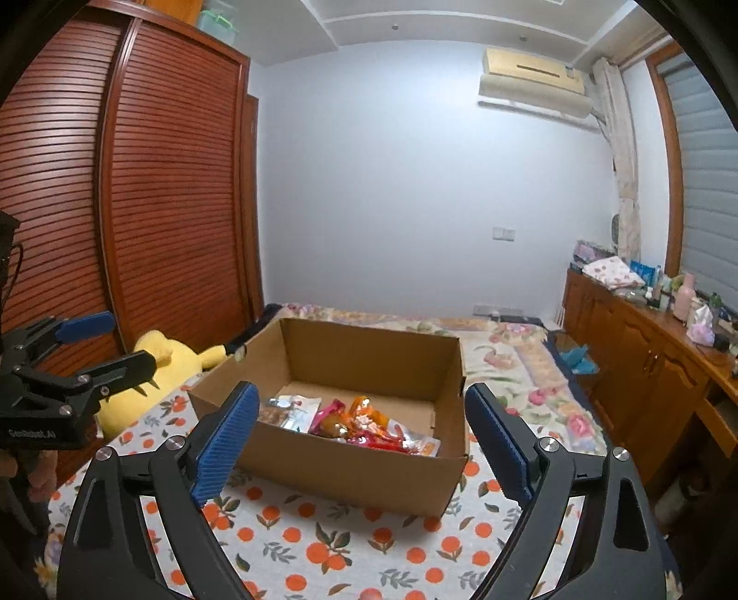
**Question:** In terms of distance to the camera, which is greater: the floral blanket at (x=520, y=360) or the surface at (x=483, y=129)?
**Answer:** The farther one is the surface at (x=483, y=129).

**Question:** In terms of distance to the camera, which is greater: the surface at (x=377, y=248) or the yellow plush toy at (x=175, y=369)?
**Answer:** The farther one is the surface at (x=377, y=248).

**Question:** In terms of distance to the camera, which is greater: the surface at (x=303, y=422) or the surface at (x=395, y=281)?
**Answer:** The farther one is the surface at (x=395, y=281).

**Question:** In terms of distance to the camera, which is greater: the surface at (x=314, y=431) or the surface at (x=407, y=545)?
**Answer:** The farther one is the surface at (x=314, y=431).

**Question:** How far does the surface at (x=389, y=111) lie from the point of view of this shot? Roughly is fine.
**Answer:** It's 170 centimetres away.

